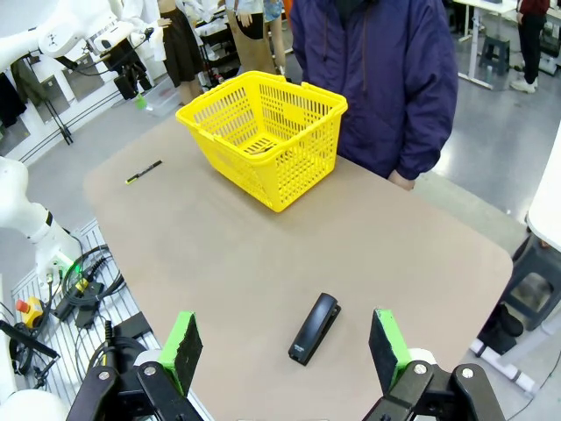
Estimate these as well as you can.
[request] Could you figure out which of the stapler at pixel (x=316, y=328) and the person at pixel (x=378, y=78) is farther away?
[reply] the person
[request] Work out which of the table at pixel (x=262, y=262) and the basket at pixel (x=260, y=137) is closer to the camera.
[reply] the table
